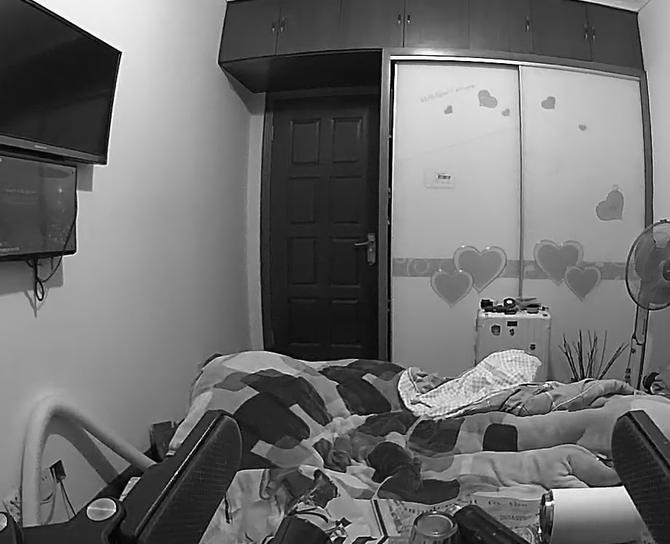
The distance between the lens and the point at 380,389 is one hundred twenty-seven centimetres.
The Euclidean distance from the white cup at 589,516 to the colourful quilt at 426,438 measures fifty-seven centimetres.
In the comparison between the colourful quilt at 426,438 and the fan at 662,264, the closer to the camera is the colourful quilt.
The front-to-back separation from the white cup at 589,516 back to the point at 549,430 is forty-three centimetres.
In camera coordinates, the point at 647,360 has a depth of two hundred two centimetres.
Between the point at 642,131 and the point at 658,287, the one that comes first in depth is the point at 658,287.
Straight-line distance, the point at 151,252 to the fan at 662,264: two hundred thirty-one centimetres.
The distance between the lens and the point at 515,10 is two hundred ten centimetres.
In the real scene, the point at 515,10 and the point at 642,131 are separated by one hundred three centimetres, point to point.
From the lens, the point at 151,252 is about one hundred ninety-two centimetres away.
